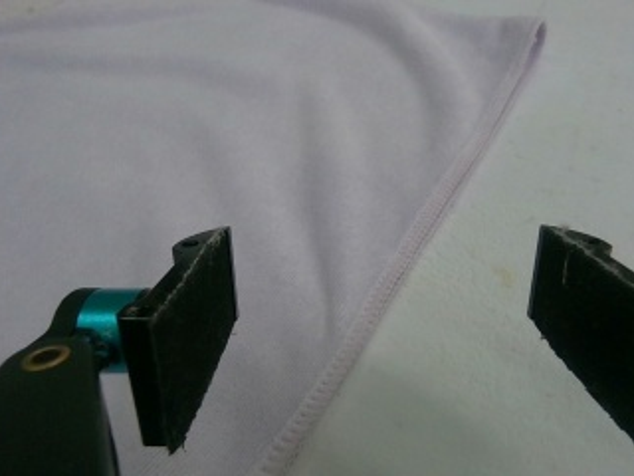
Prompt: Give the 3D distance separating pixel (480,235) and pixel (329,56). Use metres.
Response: Approx. 0.169 metres.

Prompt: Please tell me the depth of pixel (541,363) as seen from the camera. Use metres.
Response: Approx. 0.137 metres.

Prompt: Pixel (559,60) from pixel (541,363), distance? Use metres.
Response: Approx. 0.210 metres.

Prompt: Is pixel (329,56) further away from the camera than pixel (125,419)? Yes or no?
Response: Yes.

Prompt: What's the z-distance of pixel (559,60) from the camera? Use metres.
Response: Approx. 0.259 metres.

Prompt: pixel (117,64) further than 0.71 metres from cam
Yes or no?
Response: No.

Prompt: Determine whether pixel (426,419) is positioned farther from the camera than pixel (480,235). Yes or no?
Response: No.

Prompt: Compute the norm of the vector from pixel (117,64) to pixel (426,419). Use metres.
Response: Approx. 0.291 metres.

